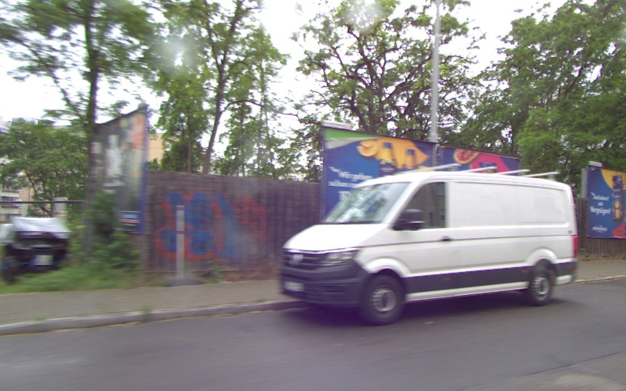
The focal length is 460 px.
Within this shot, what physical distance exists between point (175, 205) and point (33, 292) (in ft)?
9.91

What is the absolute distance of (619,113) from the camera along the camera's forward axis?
827 inches

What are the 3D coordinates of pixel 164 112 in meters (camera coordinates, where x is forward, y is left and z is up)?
(31.27, 9.91, 5.30)

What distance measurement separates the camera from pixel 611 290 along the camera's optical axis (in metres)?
9.88

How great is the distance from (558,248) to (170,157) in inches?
1063

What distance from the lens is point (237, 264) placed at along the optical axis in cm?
1043

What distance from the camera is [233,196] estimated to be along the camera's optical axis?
34.4 ft

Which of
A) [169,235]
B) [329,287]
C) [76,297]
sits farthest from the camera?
[169,235]

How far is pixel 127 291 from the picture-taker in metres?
8.34

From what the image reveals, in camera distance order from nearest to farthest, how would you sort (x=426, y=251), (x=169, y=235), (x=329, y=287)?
1. (x=329, y=287)
2. (x=426, y=251)
3. (x=169, y=235)

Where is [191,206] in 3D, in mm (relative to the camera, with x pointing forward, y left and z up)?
(10039, 2632, -228)

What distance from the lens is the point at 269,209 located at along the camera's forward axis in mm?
10918

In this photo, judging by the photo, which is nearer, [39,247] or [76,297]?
[76,297]

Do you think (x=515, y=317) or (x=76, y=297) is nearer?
(x=515, y=317)

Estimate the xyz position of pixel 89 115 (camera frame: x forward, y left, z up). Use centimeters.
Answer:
(1445, 689, 237)

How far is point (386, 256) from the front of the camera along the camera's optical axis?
6709 millimetres

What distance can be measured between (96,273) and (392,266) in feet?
20.1

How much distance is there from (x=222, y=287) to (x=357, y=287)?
3.57m

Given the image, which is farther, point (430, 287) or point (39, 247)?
point (39, 247)

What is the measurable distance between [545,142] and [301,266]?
17.2 meters

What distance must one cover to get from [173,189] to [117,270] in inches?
76.1

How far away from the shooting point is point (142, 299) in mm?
7681

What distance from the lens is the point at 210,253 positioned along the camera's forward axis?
10194 millimetres
